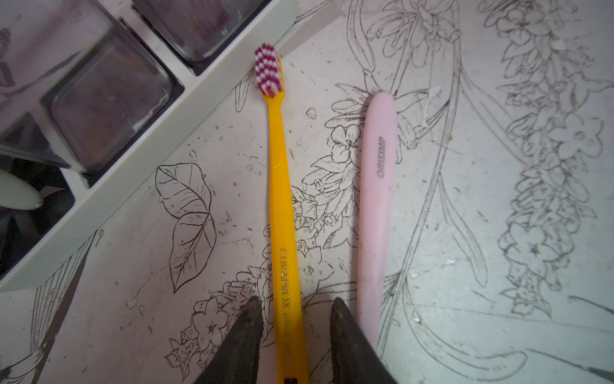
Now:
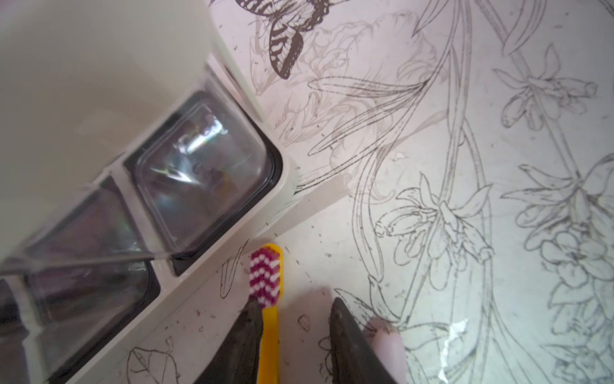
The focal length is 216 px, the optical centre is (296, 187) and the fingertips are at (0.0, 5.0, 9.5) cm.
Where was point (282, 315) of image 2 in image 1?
[292, 112]
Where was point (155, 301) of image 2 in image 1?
[179, 99]
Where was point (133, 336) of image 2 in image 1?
[160, 136]
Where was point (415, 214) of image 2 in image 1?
[399, 18]
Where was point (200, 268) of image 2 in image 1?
[215, 71]
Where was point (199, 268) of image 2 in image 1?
[214, 70]
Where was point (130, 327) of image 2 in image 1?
[160, 124]
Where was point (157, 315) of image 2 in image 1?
[181, 122]
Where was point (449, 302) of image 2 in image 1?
[428, 73]
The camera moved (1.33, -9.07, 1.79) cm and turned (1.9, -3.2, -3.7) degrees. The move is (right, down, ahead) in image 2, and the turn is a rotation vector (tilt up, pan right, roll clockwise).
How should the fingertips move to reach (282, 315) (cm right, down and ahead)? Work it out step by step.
In image 1: (292, 112)
Lens distortion: small
Without the rotation = (292, 112) rotated by (-1.9, 3.2, 3.7) degrees = (309, 120)
Disparity in y = 120 - 315 = -195 px
Pixels from centre = 120 - 187 = -67 px
Depth = (focal length * move down - pixels from centre * move ahead) / disparity = (216 * (-9.07) - (-67) * 1.79) / (-195) = (-1959.12 - (-119.93)) / (-195) = -1839.19 / (-195) = 9.4 cm
Right of the camera: about -0.6 cm
Down from the camera: about 5.2 cm
From the fingertips = (right, down, depth) - fingertips = (-0.6, 5.2, 9.4) - (0.0, 5.0, 9.5) = (-0.6, 0.2, -0.1) cm
Between the fingers? yes
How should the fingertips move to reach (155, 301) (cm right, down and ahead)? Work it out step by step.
In image 1: (179, 99)
Lens distortion: small
Without the rotation = (179, 99) rotated by (-1.9, 3.2, 3.7) degrees = (201, 103)
Disparity in y = 103 - 301 = -198 px
Pixels from centre = 103 - 187 = -84 px
Depth = (focal length * move down - pixels from centre * move ahead) / disparity = (216 * (-9.07) - (-84) * 1.79) / (-198) = (-1959.12 - (-150.36)) / (-198) = -1808.76 / (-198) = 9.1 cm
Right of the camera: about -6.0 cm
Down from the camera: about 4.5 cm
From the fingertips = (right, down, depth) - fingertips = (-6.0, 4.5, 9.1) - (0.0, 5.0, 9.5) = (-6.0, -0.5, -0.4) cm
Between the fingers? no
